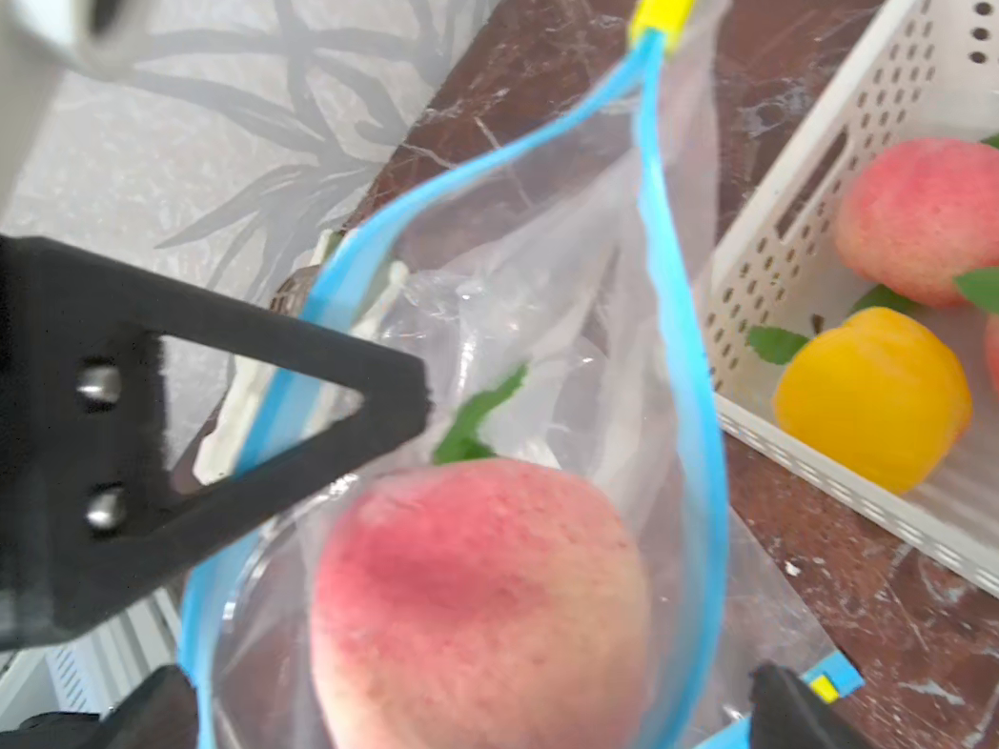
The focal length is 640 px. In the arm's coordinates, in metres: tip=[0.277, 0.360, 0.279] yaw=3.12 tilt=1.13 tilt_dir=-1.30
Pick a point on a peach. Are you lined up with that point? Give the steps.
Peach: at (479, 639)
Spot straight below the gripper: (559, 711)
Gap right in the picture ≈ -0.010 m
Gap up in the picture ≈ 0.011 m
Picture right, in the arm's axes = (cos(yaw), sin(yaw)) = (cos(3.12), sin(3.12)) = (-1.000, 0.022)
Picture up, in the arm's axes = (-sin(yaw), cos(yaw)) = (-0.022, -1.000)
Move = gap right * picture right + gap up * picture up = -0.010 * (-1.000, 0.022) + 0.011 * (-0.022, -1.000) = (0.010, -0.011) m
Target = tip + move = (0.277, 0.360) + (0.010, -0.011) = (0.287, 0.349) m
Distance to move = sqrt(0.010^2 + (-0.011)^2) = 0.015 m
Lined up (within 0.02 m)? 0.015 < 0.02, so yes
